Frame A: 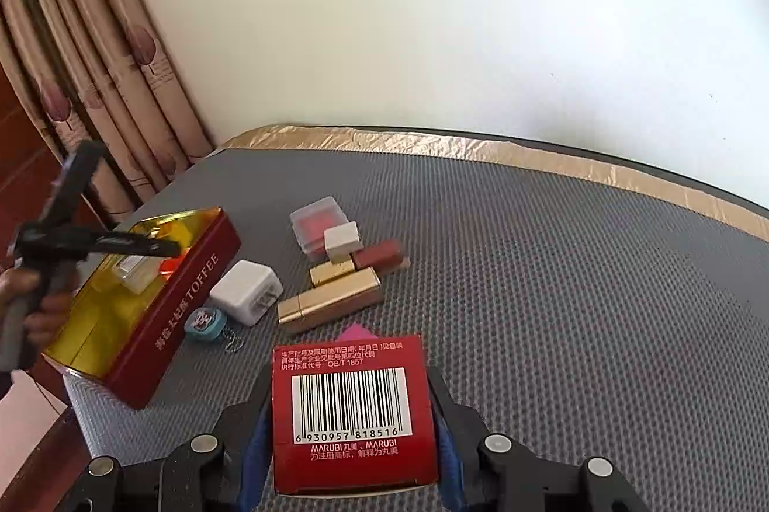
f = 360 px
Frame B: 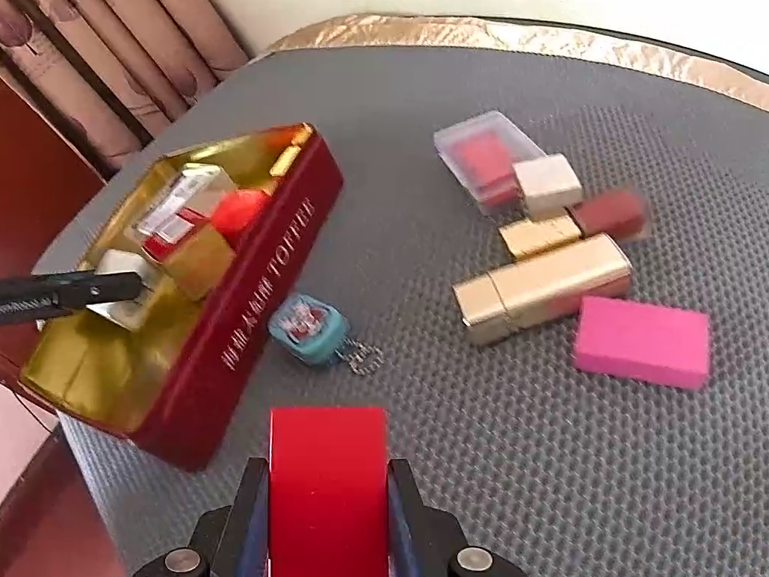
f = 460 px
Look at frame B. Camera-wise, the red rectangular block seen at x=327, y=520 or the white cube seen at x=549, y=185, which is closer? the red rectangular block
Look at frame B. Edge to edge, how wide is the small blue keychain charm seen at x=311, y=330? approximately 3 cm
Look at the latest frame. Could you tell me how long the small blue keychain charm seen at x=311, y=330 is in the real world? approximately 6 cm
